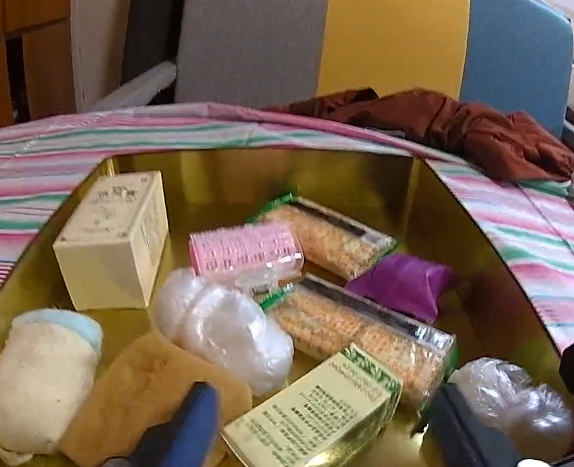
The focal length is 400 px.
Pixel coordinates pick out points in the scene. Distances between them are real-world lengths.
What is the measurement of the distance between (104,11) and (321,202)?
129.6 cm

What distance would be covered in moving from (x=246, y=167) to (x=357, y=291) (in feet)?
0.52

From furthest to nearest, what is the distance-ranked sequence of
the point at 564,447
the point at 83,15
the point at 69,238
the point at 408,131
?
the point at 83,15, the point at 408,131, the point at 69,238, the point at 564,447

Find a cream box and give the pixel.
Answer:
(112, 241)

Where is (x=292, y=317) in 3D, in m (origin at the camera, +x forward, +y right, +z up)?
(0.203, 0.003, -0.044)

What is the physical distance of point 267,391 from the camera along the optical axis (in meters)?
0.17

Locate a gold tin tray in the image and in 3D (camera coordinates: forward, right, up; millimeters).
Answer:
[497, 268], at (208, 122, -18)

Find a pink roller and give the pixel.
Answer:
(244,251)

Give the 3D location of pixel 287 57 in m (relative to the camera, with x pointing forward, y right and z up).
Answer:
(0.967, -0.007, 0.461)

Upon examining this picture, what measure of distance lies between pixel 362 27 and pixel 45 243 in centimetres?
95.2

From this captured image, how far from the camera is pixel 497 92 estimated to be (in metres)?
0.95

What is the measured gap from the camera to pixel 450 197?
10.76 inches

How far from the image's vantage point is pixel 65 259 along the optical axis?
208mm

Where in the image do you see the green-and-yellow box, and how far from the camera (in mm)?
(319, 423), 133 mm

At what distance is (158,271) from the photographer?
0.27 meters

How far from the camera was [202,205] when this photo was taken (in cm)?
34.6

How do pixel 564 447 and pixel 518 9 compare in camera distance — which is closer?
pixel 564 447

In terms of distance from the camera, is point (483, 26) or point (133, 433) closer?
point (133, 433)

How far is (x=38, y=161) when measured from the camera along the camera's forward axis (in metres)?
0.44

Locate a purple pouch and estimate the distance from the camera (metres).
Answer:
(403,284), 0.220 metres

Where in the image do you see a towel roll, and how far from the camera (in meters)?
(34,387), 0.135 meters

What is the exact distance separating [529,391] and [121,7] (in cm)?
149.1

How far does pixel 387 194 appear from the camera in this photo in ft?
1.15
